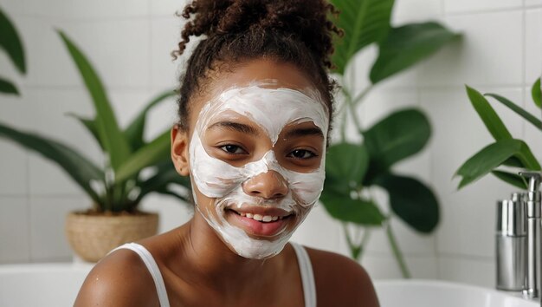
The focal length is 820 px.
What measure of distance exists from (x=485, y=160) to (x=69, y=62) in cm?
131

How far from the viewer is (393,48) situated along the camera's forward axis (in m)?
1.74

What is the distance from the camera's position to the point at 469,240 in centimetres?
178

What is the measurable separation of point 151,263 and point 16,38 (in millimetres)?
999

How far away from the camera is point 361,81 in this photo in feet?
6.22

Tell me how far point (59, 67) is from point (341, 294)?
1239mm

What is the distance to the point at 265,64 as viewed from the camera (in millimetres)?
1030

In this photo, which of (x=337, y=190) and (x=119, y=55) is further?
(x=119, y=55)

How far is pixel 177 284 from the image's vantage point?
1083 millimetres

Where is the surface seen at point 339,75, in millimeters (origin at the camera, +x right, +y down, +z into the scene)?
(143, -163, 1709)

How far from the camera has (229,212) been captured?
3.36ft

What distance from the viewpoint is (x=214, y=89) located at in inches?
40.9

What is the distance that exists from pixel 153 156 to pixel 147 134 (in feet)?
1.62

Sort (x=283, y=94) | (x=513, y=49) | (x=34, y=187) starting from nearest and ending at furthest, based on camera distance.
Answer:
1. (x=283, y=94)
2. (x=513, y=49)
3. (x=34, y=187)

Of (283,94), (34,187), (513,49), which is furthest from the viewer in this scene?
(34,187)

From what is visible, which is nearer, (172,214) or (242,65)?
(242,65)

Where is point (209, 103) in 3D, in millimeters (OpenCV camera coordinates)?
(-78, -63, 1036)

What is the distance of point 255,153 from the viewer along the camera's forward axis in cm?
101

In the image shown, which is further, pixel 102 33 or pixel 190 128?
pixel 102 33

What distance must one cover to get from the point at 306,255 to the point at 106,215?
637 mm

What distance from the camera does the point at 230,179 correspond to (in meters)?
1.01

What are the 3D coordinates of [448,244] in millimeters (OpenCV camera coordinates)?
(391, 202, 1812)

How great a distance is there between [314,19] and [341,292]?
0.41m
